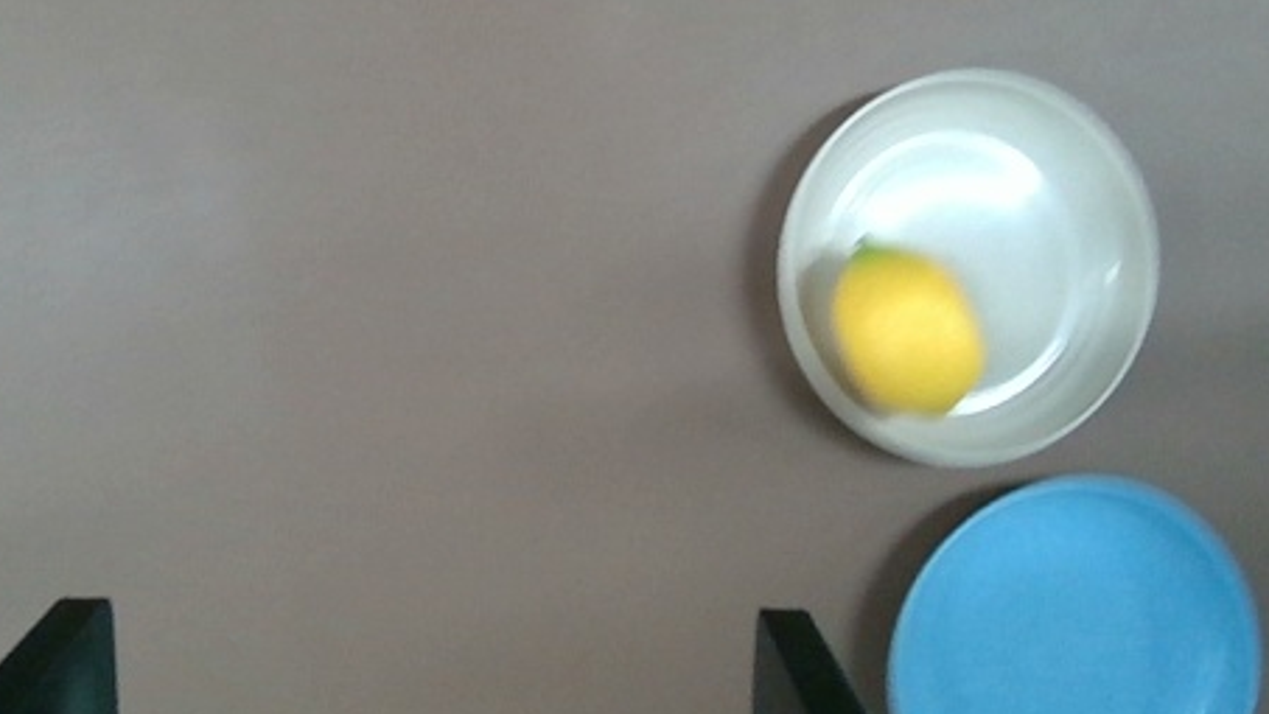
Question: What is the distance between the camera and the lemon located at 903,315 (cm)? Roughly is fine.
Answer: 51 centimeters.

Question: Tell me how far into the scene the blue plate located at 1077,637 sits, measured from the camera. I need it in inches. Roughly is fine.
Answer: 22 inches.

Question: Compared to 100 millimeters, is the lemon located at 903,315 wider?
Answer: Nope.

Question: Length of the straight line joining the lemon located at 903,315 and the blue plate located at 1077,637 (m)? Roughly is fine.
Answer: 0.22 meters.

